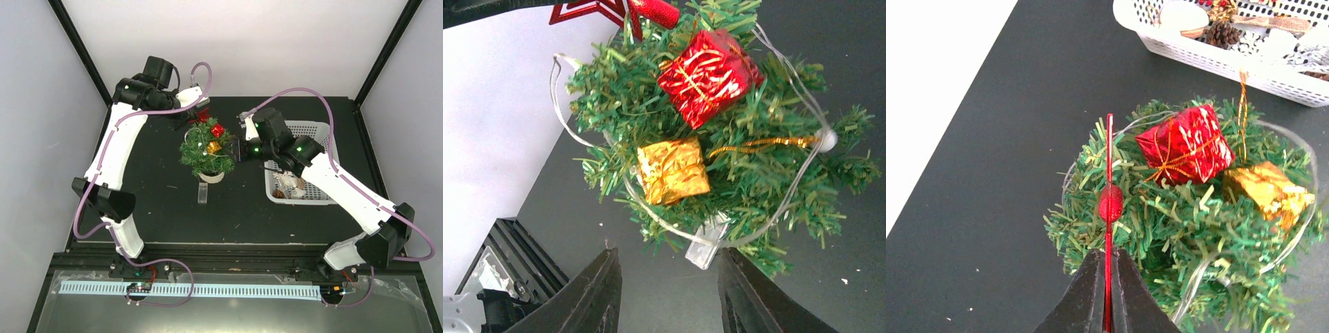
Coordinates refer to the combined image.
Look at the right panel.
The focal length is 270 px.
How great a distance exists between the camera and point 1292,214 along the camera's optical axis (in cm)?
13.9

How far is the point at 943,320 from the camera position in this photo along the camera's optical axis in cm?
42.8

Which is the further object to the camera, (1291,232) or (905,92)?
(905,92)

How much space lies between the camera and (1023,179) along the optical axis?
0.449m

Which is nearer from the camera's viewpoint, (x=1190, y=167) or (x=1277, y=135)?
(x=1190, y=167)

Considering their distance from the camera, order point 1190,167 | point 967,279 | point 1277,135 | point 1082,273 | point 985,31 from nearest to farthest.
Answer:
point 1082,273 < point 1190,167 < point 1277,135 < point 967,279 < point 985,31

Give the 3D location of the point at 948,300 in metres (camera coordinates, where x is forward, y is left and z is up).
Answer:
(0.433, 0.257, -0.211)

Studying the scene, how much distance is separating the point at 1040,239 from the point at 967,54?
0.345m

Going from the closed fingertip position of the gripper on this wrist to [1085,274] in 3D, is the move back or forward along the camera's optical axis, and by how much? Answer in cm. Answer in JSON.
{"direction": "back", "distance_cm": 2.5}

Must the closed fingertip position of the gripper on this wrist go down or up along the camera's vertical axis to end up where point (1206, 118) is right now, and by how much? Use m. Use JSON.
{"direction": "up", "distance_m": 0.059}

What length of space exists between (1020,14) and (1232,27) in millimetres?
383

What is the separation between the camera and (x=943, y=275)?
0.442 m

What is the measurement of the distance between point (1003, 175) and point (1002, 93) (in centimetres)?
15.0

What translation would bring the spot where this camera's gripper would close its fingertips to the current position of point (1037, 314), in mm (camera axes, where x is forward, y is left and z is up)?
(308, 107, -184)

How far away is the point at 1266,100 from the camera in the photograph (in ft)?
1.328

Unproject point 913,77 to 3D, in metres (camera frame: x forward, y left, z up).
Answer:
(0.410, 0.297, 0.139)

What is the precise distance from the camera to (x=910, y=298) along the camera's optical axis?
44.6 cm

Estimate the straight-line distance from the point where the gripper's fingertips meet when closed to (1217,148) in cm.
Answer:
8.1

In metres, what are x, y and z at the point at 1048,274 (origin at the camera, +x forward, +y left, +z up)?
(0.412, 0.091, -0.160)

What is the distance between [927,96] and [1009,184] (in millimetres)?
196

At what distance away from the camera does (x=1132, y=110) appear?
438 millimetres

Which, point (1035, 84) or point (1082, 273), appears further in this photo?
point (1035, 84)

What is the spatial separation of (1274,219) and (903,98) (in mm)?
498

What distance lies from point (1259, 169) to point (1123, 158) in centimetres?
7.6

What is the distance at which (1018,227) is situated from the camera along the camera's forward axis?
43.5cm

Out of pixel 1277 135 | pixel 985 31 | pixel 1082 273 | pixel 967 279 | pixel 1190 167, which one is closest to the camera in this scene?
pixel 1082 273

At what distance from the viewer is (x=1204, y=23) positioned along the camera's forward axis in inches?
16.62
